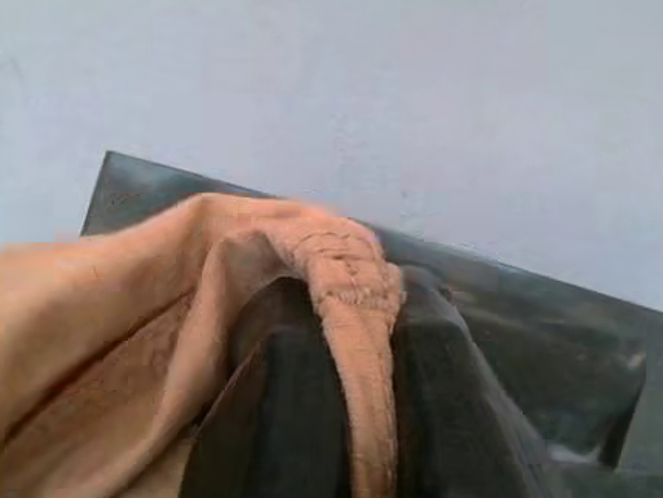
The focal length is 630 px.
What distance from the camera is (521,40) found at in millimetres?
561

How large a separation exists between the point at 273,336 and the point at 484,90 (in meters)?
0.542

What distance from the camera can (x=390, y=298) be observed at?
0.246 feet

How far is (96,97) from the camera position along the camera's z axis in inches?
22.53

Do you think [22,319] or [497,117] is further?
[497,117]

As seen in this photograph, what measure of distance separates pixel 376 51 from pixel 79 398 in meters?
0.519

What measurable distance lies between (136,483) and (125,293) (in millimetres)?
25

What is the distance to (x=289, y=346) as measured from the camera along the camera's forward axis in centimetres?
6.4

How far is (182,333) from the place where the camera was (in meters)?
0.087

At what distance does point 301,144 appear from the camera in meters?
0.568

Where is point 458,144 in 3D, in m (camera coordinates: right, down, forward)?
(0.115, -0.095, 0.572)

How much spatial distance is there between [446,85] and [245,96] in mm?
181

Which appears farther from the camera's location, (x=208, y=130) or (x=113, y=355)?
(x=208, y=130)

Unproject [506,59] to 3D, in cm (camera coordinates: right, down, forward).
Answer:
(15.5, -16.8, 56.3)

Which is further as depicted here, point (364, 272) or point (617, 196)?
point (617, 196)

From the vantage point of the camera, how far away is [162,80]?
56.7 centimetres

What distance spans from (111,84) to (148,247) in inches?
21.10

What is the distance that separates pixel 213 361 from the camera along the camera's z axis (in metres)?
0.083

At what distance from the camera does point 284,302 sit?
0.245ft

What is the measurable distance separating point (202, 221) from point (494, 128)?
516mm

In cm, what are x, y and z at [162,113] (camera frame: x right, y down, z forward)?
(-15.7, -12.6, 57.2)
